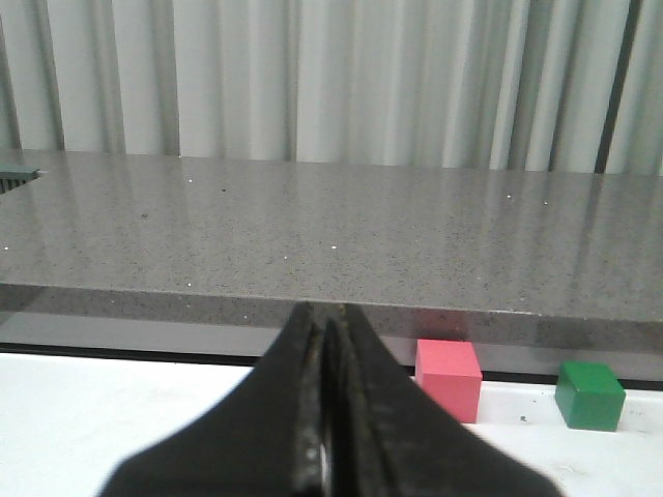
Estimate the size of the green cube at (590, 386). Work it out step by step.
True size ~ 6.9 cm
Opposite edges: (587, 429), (593, 362)
Apparent size = sqrt((593 - 587)**2 + (429 - 362)**2) = 67 px
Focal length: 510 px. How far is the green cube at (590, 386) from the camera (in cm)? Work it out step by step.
Depth = focal length * true size / apparent size = 510 * 6.9 / 67 = 52.5 cm
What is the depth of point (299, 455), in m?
0.061
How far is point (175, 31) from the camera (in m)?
1.110
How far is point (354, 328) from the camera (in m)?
0.108
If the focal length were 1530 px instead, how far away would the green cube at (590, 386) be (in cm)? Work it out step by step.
Depth = focal length * true size / apparent size = 1530 * 6.9 / 67 = 157.6 cm
